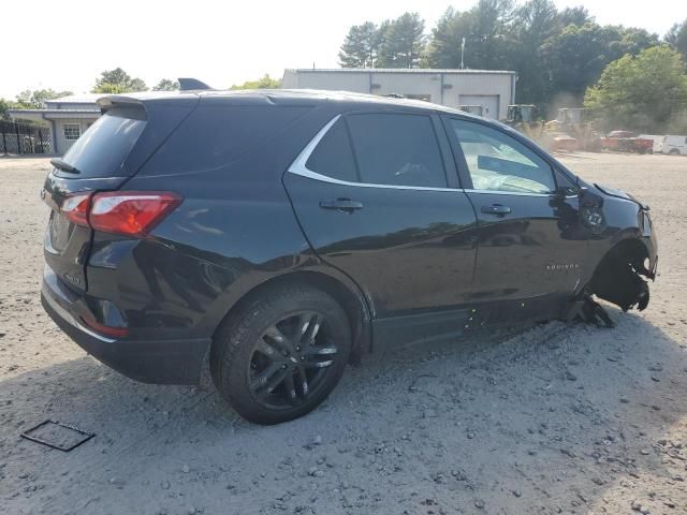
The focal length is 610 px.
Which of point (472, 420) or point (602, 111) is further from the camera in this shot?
point (602, 111)

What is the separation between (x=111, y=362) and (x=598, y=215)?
12.0ft

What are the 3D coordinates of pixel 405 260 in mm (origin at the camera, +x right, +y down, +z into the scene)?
(375, 16, 3684)

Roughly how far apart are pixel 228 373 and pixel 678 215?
11355 mm

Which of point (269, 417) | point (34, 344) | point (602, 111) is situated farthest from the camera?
point (602, 111)

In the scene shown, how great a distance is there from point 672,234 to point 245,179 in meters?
8.65

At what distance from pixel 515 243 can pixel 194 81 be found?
96.7 inches

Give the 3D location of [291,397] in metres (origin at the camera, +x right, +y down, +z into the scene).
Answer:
(-0.30, 0.81, 3.50)

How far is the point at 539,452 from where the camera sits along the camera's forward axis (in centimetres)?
329

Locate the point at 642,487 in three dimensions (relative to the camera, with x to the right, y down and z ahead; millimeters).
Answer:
(1483, 1143, 3012)

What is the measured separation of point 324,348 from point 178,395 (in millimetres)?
1029

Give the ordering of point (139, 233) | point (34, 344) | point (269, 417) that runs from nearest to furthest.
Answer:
1. point (139, 233)
2. point (269, 417)
3. point (34, 344)

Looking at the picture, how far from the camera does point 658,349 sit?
4.75m

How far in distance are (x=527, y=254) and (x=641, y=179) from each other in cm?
1928

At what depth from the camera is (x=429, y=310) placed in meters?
3.89

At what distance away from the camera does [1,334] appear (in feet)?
15.5

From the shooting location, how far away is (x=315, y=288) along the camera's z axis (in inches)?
137

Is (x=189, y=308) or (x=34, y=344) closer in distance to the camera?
(x=189, y=308)

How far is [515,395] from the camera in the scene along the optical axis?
393cm

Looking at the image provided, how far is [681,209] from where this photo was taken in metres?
12.8

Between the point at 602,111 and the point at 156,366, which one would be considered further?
the point at 602,111

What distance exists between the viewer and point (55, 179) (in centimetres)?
345

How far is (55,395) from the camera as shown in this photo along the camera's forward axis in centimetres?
378
